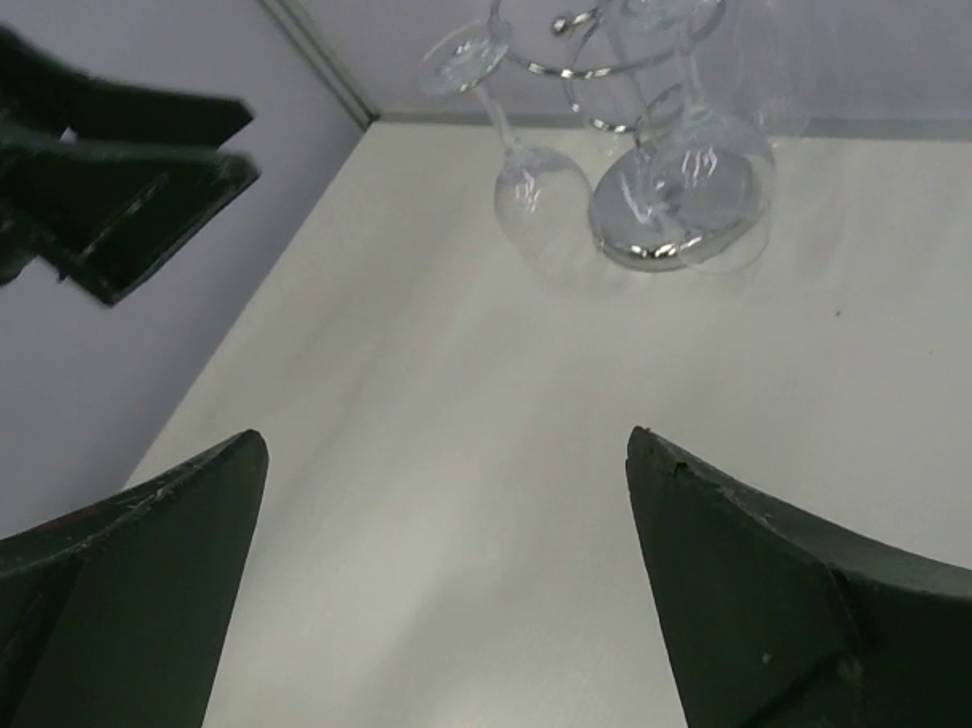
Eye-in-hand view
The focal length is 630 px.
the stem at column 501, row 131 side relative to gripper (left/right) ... Right.
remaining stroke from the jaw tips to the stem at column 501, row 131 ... 0.333 metres.
